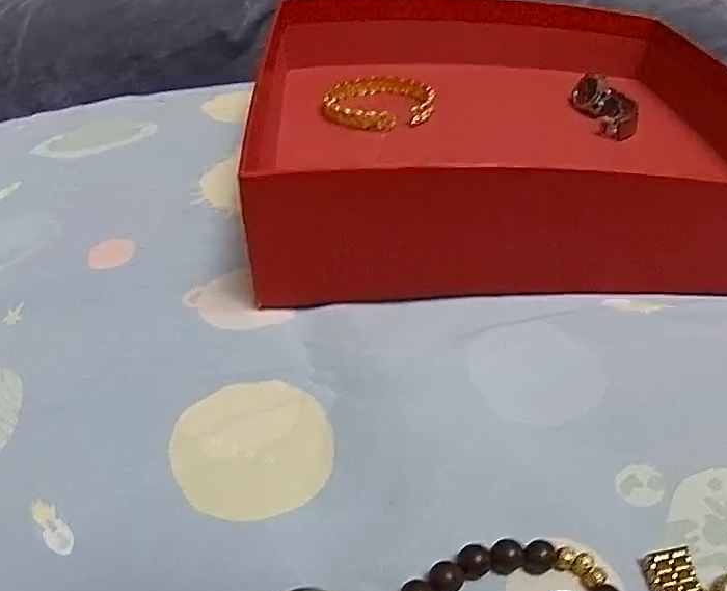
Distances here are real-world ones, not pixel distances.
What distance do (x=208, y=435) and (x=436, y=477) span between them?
63 mm

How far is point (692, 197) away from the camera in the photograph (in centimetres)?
18.8

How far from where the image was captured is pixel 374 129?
314 millimetres

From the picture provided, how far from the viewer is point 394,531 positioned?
14.6 cm

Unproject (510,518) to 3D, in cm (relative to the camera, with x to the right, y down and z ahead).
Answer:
(3.6, 5.4, 14.7)

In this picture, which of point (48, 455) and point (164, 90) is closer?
point (48, 455)

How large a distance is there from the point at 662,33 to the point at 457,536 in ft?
1.19

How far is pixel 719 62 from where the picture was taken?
0.31 metres

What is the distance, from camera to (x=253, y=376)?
18.7 cm

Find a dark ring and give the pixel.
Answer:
(597,93)

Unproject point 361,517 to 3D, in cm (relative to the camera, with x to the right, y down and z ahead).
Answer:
(-0.1, 5.3, 14.9)

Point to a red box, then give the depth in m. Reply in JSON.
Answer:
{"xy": [557, 248], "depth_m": 0.200}

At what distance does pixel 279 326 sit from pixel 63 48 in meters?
0.78

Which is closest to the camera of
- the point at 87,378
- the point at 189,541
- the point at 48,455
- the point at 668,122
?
the point at 189,541

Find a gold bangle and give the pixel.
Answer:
(380,103)

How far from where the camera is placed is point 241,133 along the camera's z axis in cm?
31.8

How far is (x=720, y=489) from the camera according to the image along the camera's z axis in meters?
0.15

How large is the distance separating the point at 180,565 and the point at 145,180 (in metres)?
0.20

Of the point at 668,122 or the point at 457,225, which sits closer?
the point at 457,225

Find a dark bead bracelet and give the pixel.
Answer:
(497, 561)

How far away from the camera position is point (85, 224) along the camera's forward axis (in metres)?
0.26
